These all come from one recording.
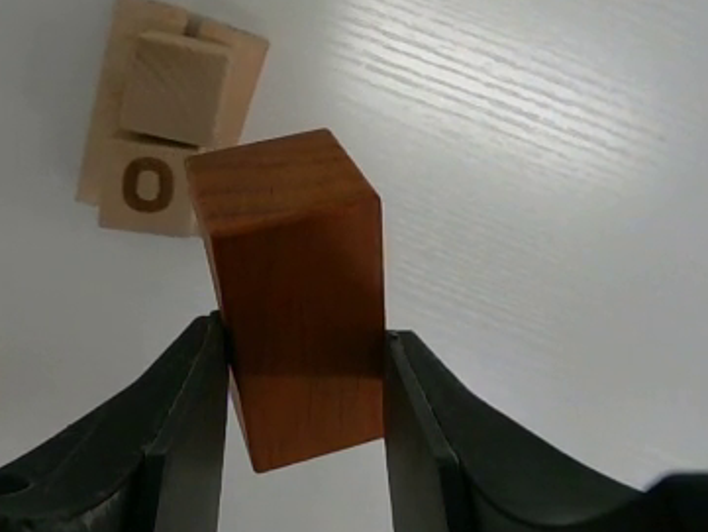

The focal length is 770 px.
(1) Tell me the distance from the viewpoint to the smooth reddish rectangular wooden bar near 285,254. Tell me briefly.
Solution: Roughly 0.130 m.
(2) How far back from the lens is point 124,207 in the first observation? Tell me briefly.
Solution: 0.246 m, roughly.
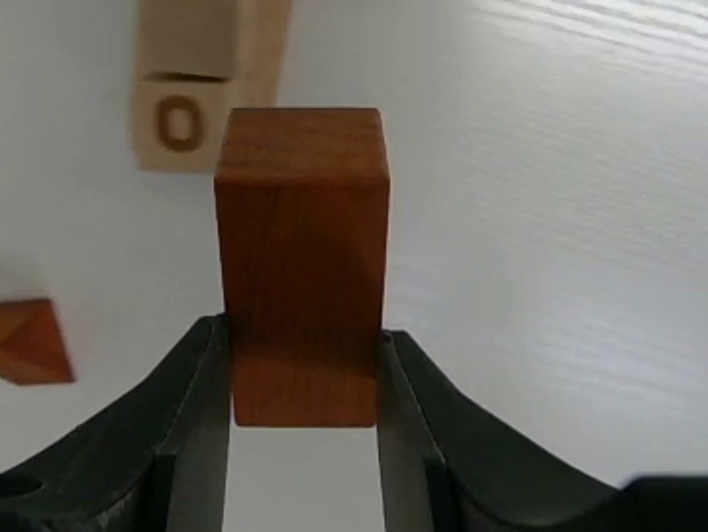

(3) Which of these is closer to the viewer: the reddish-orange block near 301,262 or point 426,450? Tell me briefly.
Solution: Point 426,450 is closer.
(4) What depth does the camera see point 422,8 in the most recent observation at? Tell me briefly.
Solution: Approximately 0.261 m.
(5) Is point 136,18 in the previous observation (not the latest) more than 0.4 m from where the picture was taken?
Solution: No
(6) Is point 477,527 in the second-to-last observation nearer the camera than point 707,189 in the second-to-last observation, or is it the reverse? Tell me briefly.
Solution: Point 477,527 in the second-to-last observation is nearer.
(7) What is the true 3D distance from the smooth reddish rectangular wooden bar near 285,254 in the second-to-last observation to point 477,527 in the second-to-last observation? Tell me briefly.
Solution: Somewhere around 0.072 m.
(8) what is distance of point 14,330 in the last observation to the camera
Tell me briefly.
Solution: Its depth is about 0.301 m.
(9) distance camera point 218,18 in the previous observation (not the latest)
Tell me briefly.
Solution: Depth: 0.267 m.
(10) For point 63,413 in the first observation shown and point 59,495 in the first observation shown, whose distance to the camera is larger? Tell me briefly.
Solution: Point 63,413 in the first observation shown sits farther back.
